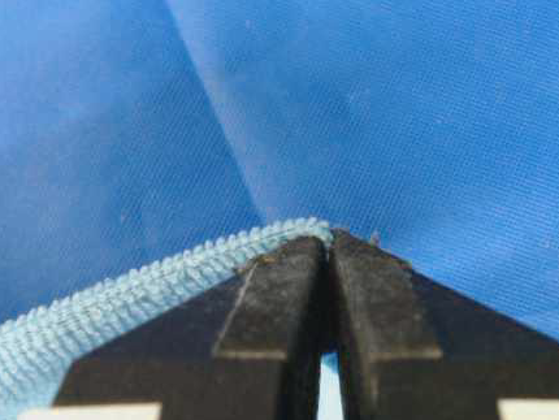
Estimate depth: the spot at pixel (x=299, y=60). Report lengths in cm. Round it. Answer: Around 27 centimetres
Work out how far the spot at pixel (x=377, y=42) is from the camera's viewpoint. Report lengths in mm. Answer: Around 269 millimetres
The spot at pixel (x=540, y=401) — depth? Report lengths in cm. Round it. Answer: Around 8 centimetres
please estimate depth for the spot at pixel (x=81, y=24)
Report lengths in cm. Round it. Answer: Around 27 centimetres
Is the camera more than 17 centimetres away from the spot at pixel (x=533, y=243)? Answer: Yes
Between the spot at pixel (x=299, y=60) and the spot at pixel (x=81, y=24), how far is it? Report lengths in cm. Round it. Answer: Around 7 centimetres
